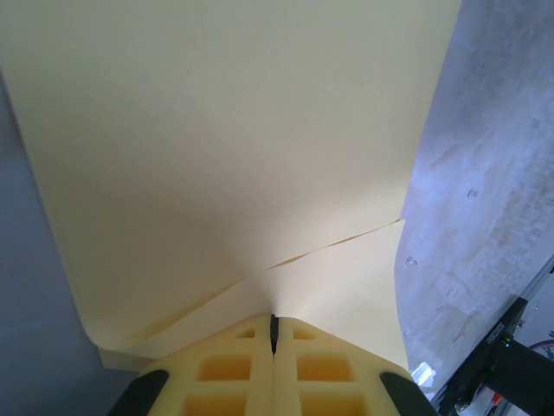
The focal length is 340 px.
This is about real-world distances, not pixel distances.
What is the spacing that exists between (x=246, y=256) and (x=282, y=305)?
0.025 meters

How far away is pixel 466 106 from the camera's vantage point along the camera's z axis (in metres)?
0.126

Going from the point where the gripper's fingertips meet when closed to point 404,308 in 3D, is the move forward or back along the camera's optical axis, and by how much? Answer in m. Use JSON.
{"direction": "forward", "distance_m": 0.070}

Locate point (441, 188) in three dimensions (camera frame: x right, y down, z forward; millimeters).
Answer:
(69, -9, 139)

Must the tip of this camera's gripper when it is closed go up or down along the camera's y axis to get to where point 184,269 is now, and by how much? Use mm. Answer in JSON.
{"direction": "up", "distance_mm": 22}

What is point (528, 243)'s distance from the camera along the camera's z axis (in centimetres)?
32.9

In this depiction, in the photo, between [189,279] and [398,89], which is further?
[398,89]

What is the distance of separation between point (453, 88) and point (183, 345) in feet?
0.378

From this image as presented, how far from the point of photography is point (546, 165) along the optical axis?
253 millimetres

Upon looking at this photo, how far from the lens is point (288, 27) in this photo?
0.064 metres

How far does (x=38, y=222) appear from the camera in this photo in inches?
1.92

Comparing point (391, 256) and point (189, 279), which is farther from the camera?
point (391, 256)

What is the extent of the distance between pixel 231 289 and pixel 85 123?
0.048 m

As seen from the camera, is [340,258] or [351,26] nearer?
[351,26]

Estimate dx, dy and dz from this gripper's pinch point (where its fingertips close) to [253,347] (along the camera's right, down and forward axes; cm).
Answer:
(-0.5, -0.5, -2.1)

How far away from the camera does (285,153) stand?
75 millimetres

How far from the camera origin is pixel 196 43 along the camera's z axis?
0.054m

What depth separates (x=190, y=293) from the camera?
0.240 ft

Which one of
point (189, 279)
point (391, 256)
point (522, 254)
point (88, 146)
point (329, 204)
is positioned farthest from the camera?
point (522, 254)

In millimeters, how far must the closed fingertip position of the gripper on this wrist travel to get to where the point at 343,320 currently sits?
40

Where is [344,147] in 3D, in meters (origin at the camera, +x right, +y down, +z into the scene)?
(0.019, -0.016, 0.088)

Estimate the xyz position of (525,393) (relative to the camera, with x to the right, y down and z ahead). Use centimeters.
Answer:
(26.2, 18.8, 34.7)

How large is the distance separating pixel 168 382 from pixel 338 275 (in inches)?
2.56

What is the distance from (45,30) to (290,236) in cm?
6.3

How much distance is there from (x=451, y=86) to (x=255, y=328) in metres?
0.100

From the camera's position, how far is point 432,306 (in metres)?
0.193

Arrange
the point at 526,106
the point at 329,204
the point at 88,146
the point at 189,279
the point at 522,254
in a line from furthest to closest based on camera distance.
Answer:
the point at 522,254 → the point at 526,106 → the point at 329,204 → the point at 189,279 → the point at 88,146
